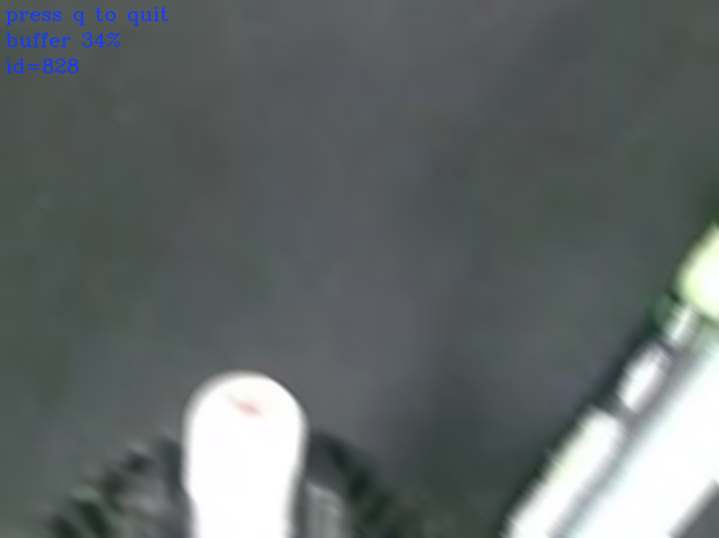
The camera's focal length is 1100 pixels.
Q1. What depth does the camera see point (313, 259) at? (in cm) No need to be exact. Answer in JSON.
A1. {"value_cm": 16}

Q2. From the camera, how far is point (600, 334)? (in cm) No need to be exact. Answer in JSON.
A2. {"value_cm": 16}

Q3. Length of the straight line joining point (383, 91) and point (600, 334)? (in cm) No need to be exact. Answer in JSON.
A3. {"value_cm": 5}

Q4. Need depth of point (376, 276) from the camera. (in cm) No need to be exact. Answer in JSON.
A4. {"value_cm": 16}

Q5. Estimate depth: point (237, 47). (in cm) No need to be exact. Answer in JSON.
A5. {"value_cm": 15}

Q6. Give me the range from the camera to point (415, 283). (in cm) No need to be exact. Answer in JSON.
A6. {"value_cm": 16}

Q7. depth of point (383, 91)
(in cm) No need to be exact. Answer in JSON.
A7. {"value_cm": 15}

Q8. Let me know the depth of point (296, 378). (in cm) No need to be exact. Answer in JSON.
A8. {"value_cm": 17}

